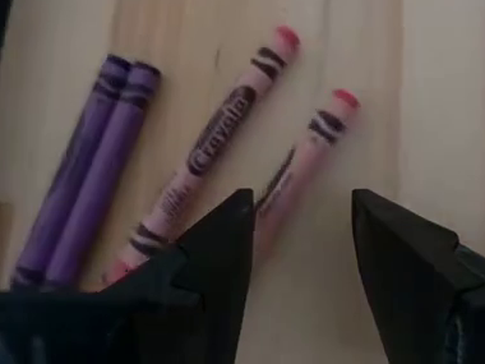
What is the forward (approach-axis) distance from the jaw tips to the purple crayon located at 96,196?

7 mm

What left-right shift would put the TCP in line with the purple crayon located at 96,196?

60 mm left

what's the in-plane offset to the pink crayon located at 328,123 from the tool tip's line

4 mm right, 21 mm up

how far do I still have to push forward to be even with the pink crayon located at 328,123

9 mm

